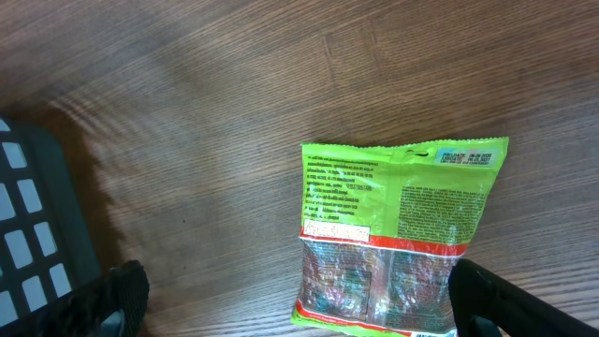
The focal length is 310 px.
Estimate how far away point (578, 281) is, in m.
0.237
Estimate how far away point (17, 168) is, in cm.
23.4
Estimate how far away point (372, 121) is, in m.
0.244
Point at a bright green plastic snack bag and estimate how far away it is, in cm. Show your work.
Location: (396, 197)
Opposite edges: (302, 228), (470, 239)
Span in the image = sqrt((470 - 302)**2 + (239 - 228)**2) = 168 px
Real span ~ 12.3 cm
Depth = focal length * real span / span in the image = 310 * 12.3 / 168 = 22.7 cm
